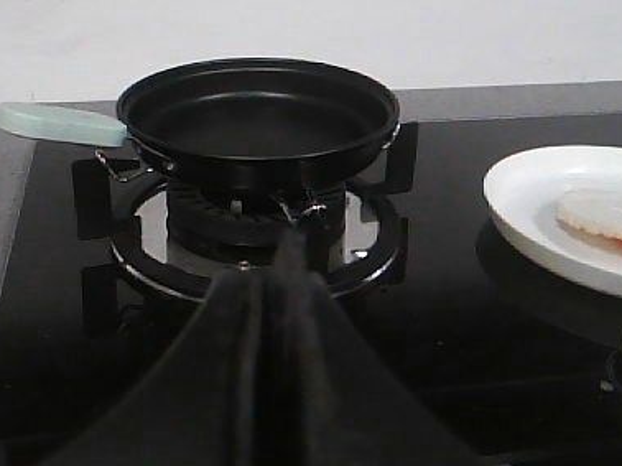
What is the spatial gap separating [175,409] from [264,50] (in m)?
0.676

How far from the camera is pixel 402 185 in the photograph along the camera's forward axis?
0.536 m

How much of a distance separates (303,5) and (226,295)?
0.638 meters

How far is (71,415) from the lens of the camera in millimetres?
360

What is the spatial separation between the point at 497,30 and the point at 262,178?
462 mm

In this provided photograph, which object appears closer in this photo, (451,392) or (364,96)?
(451,392)

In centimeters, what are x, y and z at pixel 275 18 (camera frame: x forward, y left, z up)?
(71.8, 3.2, 19.4)

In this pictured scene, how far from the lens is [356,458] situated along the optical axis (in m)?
0.073

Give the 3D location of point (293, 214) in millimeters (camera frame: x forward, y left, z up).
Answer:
(422, 9, 9)

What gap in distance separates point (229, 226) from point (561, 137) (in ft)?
1.151

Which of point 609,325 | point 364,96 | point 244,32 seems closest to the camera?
point 609,325

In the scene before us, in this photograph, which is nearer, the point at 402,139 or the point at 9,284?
the point at 9,284

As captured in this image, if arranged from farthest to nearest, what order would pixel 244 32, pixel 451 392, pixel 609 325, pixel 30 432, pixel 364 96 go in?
1. pixel 244 32
2. pixel 364 96
3. pixel 609 325
4. pixel 451 392
5. pixel 30 432

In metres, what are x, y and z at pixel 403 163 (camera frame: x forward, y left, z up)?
(0.527, -0.061, 0.045)

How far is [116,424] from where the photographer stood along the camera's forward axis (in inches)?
3.09

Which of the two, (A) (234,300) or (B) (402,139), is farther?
(B) (402,139)

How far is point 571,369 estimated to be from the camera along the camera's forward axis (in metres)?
0.406

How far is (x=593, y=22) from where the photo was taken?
0.797 m

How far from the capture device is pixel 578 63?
81.8cm

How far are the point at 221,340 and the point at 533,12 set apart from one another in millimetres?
748

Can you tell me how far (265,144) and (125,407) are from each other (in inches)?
16.91

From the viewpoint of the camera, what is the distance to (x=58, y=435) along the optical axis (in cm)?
35.0

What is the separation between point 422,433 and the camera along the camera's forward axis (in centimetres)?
7.9
